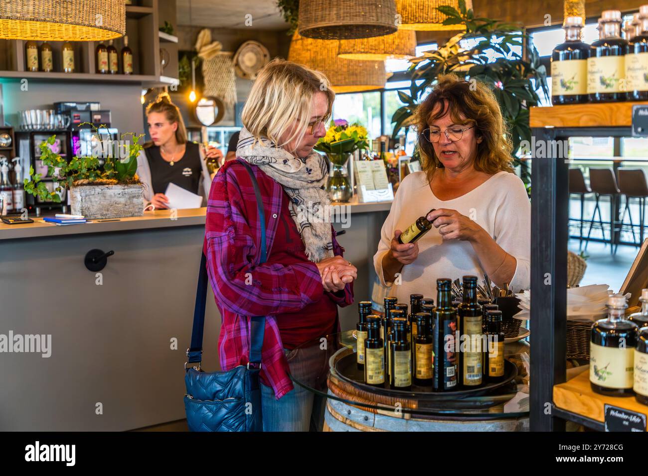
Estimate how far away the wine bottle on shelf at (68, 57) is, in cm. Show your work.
Edges: (67, 42), (68, 73)
Physical span: about 24.7 cm
Apparent span = sqrt((68 - 67)^2 + (73 - 42)^2) = 31 px
Focal length: about 670 px
Distance from the camera = focal length * physical span / apparent span = 670 * 24.7 / 31 = 533.8 cm
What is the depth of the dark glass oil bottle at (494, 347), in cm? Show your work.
Edges: (493, 310), (496, 377)
Physical span: about 15.7 cm
Apparent span = sqrt((496 - 493)^2 + (377 - 310)^2) = 67 px
Distance from the camera = focal length * physical span / apparent span = 670 * 15.7 / 67 = 157.0 cm
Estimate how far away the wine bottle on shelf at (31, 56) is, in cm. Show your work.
Edges: (31, 41), (32, 71)
Physical span: about 24.4 cm
Apparent span = sqrt((32 - 31)^2 + (71 - 41)^2) = 30 px
Distance from the camera = focal length * physical span / apparent span = 670 * 24.4 / 30 = 544.9 cm
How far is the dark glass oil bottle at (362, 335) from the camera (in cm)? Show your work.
Edges: (366, 301), (359, 368)
Physical span: about 16.5 cm
Apparent span = sqrt((366 - 359)^2 + (368 - 301)^2) = 67 px
Distance from the camera = focal length * physical span / apparent span = 670 * 16.5 / 67 = 165.0 cm
